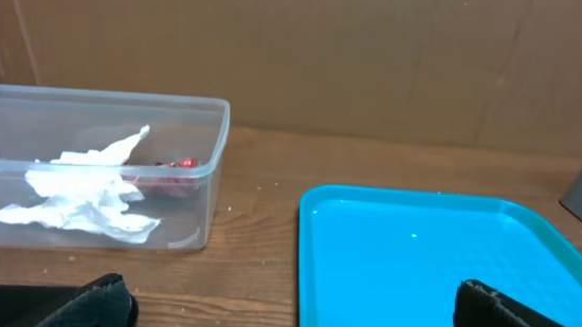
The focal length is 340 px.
Seen from the camera, the surface at (73, 152) lies at a depth of 421 millimeters.
Of the surface at (75, 38) and the surface at (549, 146), the one nearer the lens is the surface at (75, 38).
The extra depth of the surface at (49, 222) over the surface at (111, 323) is 222 millimeters.
